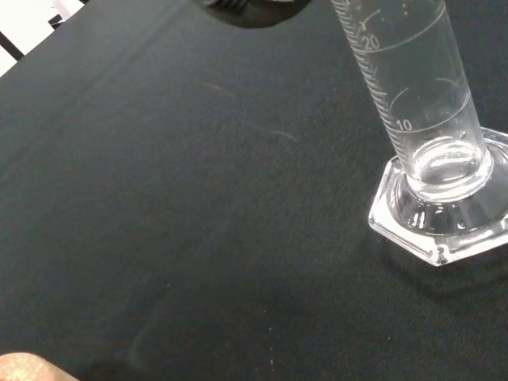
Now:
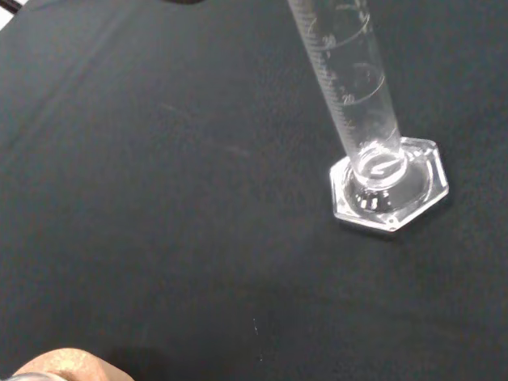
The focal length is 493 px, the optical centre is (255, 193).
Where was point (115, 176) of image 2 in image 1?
[142, 159]
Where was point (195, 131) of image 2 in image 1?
[237, 112]
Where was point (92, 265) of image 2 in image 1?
[96, 256]
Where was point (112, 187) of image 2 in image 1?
[136, 170]
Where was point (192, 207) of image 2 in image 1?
[218, 197]
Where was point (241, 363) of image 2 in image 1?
out of view
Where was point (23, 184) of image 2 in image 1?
[51, 164]
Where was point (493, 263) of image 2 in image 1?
out of view
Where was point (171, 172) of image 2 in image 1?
[203, 156]
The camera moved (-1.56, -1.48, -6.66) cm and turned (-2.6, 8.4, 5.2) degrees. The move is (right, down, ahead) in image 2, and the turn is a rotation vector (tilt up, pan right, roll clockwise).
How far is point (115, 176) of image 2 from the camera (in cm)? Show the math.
In image 1: (142, 159)
Lens distortion: small
With the camera's turn undone = (142, 159) rotated by (2.6, -8.4, -5.2) degrees = (58, 149)
Shift in x = 58 - 115 = -57 px
Pixels from centre = 58 - 255 = -197 px
Depth = (focal length * move right - pixels from centre * move ahead) / shift = (493 * (-1.56) - (-197) * (-6.66)) / (-57) = (-769.08 - 1312.02) / (-57) = -2081.1 / (-57) = 36.5 cm
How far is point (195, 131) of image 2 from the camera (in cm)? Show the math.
In image 1: (237, 112)
Lens distortion: small
With the camera's turn undone = (237, 112) rotated by (2.6, -8.4, -5.2) degrees = (155, 93)
Shift in x = 155 - 195 = -40 px
Pixels from centre = 155 - 255 = -100 px
Depth = (focal length * move right - pixels from centre * move ahead) / shift = (493 * (-1.56) - (-100) * (-6.66)) / (-40) = (-769.08 - 666) / (-40) = -1435.08 / (-40) = 35.9 cm
